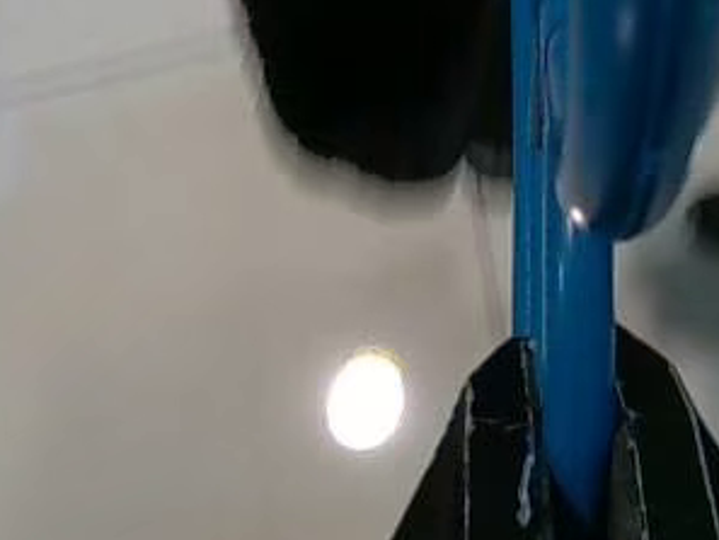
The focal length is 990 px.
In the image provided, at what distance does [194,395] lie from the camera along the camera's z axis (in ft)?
2.92

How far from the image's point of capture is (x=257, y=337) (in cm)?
88.5

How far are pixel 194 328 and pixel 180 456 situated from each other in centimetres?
11.2

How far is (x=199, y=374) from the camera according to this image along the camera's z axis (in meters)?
0.89

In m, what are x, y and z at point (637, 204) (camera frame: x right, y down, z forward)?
(0.019, -0.005, 0.067)

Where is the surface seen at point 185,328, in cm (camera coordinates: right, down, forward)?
(-15.6, 5.1, 90.6)

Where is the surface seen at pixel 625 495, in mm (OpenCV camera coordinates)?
(21, 18, 75)

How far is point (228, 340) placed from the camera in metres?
0.89

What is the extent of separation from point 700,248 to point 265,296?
38.7 centimetres

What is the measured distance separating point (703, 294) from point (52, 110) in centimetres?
65.1

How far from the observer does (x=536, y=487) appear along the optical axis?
0.256 feet

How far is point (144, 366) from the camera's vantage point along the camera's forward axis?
35.79 inches

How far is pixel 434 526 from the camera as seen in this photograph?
0.260ft

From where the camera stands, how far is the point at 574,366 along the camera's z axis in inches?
3.22

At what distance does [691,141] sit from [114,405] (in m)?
0.89

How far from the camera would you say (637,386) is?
86 millimetres

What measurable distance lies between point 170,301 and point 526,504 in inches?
33.79
